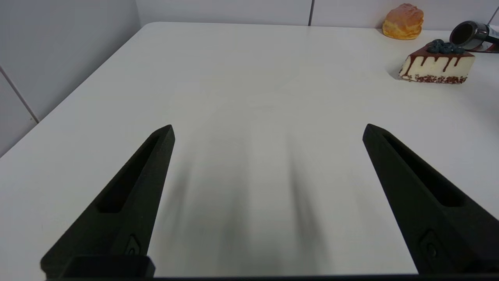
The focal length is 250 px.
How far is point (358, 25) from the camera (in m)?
0.582
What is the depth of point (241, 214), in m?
0.206
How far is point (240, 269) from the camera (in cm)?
17.3
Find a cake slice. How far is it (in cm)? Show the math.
Position in the image: (439, 63)
Edges: (406, 59), (472, 63)
Apparent size = √((472 − 406)² + (63 − 59)²) = 66 px
Actual size ≈ 9.1 cm
Depth = focal length × actual size / apparent size = 250 × 9.1 / 66 = 34.5 cm
